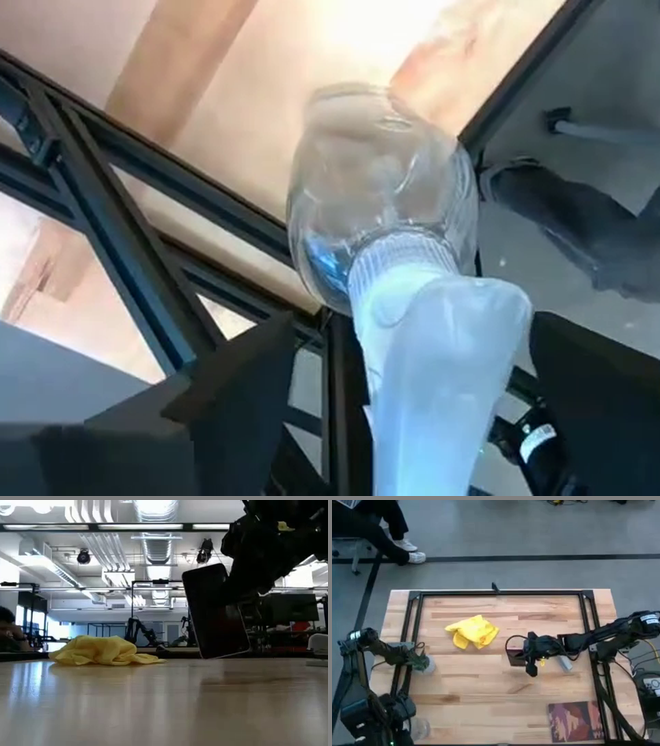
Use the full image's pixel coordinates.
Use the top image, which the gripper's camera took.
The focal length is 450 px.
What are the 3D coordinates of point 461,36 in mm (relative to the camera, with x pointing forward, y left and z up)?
(294, -89, 143)

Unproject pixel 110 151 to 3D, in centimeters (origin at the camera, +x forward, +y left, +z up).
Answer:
(30.5, 14.2, 6.3)

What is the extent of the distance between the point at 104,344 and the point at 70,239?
10.4 cm

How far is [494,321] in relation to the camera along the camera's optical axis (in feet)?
0.267

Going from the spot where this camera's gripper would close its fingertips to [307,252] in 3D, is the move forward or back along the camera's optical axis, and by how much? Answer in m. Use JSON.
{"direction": "forward", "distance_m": 0.065}

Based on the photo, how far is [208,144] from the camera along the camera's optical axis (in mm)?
322

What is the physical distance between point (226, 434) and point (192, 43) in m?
0.281

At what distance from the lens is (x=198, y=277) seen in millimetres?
355

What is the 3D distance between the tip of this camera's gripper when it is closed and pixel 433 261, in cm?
2.2

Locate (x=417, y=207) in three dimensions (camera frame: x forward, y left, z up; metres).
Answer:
(0.154, -0.031, 0.014)

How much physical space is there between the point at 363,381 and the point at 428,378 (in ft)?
0.512

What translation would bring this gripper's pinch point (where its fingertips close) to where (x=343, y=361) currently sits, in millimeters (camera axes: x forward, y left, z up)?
(140, 13, -43)

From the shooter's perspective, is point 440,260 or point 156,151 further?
point 156,151

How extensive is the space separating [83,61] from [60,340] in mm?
235

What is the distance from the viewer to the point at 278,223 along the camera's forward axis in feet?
1.142

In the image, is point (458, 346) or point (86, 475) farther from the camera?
point (458, 346)

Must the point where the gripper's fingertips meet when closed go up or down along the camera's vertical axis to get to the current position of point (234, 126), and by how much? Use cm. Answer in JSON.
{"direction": "up", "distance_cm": 10.4}

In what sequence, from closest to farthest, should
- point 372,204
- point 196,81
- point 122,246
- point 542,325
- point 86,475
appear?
point 86,475, point 542,325, point 372,204, point 122,246, point 196,81

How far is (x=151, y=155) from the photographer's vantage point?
1.035ft

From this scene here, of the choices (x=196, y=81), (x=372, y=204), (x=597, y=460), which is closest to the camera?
(x=597, y=460)

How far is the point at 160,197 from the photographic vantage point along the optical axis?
0.342 meters

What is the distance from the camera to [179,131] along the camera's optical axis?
12.49 inches

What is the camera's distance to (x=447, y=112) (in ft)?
1.039

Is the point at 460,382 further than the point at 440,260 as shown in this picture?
No

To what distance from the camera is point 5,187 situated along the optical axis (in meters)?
0.323

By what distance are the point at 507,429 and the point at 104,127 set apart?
419 mm
